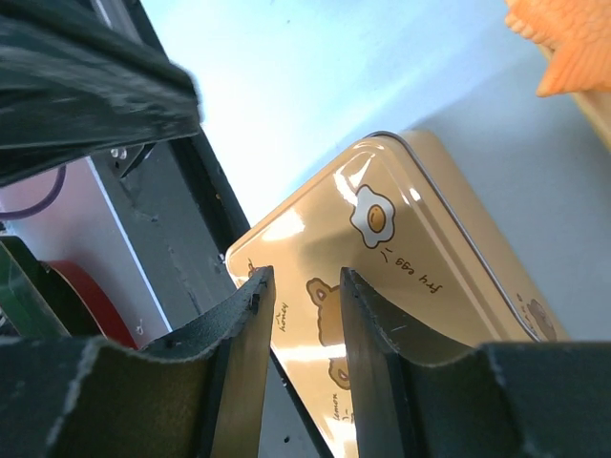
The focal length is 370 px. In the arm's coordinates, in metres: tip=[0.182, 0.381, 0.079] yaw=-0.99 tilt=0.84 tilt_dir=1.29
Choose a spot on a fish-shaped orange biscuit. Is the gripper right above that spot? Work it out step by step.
Fish-shaped orange biscuit: pixel (574, 28)
Where the gripper would land: (323, 264)
Error right in the picture ≈ 0.075 m
Error up in the picture ≈ 0.085 m
Picture right, in the arm's axes = (cos(yaw), sin(yaw)) = (cos(-0.99), sin(-0.99)) = (0.549, -0.836)
Picture up, in the arm's axes = (-sin(yaw), cos(yaw)) = (0.836, 0.549)
Move = error right × picture right + error up × picture up = 0.075 × (0.549, -0.836) + 0.085 × (0.836, 0.549) = (0.112, -0.016) m
Goal = tip + move = (0.182, 0.381) + (0.112, -0.016) = (0.294, 0.365) m
Distance to move = √(0.112² + (-0.016)²) = 0.113 m
Lined up (within 0.02 m)? 0.113 ≥ 0.02, so no
